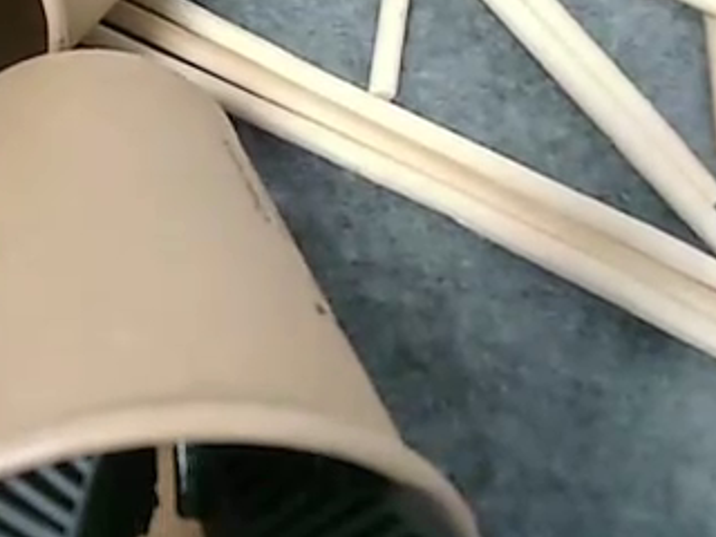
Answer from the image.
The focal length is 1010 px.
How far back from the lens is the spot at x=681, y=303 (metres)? 0.175 metres
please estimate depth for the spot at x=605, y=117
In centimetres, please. 18.8 centimetres
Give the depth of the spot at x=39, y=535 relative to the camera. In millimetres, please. 87 millimetres
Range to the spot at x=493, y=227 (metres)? 0.180 metres
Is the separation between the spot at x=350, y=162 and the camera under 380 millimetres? Yes
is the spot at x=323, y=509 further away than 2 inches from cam Yes
